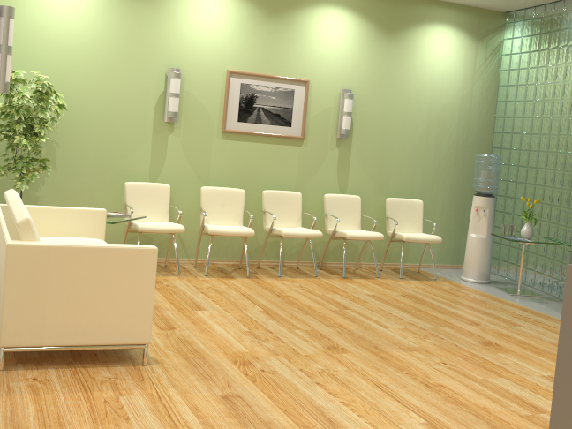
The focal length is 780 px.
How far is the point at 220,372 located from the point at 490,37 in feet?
21.9

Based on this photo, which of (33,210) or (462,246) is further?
(462,246)

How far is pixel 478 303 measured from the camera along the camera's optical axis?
7.89 meters

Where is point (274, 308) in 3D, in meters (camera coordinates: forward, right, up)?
(6.85, -0.09, -0.81)

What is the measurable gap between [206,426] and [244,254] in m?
5.03

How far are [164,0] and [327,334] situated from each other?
4224mm

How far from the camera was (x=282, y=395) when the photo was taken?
458cm

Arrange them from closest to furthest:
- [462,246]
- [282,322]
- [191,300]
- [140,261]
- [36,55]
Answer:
1. [140,261]
2. [282,322]
3. [191,300]
4. [36,55]
5. [462,246]

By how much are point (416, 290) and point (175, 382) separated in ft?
13.6

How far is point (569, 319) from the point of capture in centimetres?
313

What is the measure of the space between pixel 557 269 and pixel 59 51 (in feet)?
19.0

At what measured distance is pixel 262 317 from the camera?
21.3ft

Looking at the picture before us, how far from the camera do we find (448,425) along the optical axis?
431 cm

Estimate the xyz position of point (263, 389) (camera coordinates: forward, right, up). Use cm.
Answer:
(465, -13, -103)

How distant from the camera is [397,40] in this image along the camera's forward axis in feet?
30.8

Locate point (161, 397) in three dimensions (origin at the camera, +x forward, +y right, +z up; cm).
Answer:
(438, -68, -101)

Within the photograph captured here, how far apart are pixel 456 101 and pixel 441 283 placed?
8.02 ft

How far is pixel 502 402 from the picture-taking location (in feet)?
15.6

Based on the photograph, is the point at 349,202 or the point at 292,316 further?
the point at 349,202

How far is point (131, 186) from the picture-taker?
8.24m

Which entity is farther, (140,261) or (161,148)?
(161,148)

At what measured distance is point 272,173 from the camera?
899cm

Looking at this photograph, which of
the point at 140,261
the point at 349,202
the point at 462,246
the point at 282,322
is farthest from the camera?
the point at 462,246
